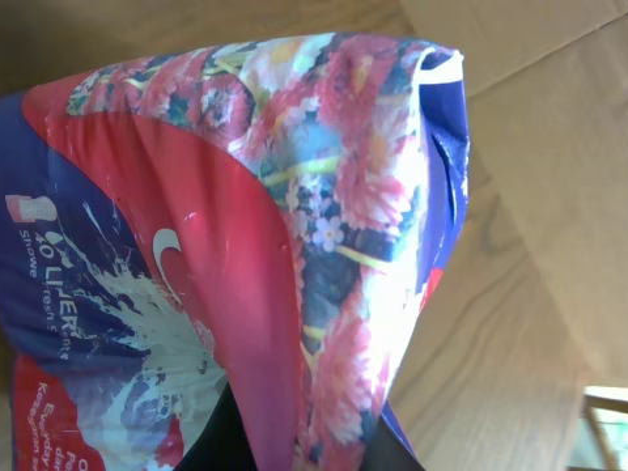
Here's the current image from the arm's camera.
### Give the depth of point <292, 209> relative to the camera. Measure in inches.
3 inches.

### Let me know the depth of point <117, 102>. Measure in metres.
0.08 metres.

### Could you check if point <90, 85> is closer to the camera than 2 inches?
No.

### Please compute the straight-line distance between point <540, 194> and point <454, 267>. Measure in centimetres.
17 centimetres.

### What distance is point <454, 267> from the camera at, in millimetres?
421 millimetres.

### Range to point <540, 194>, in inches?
20 inches.

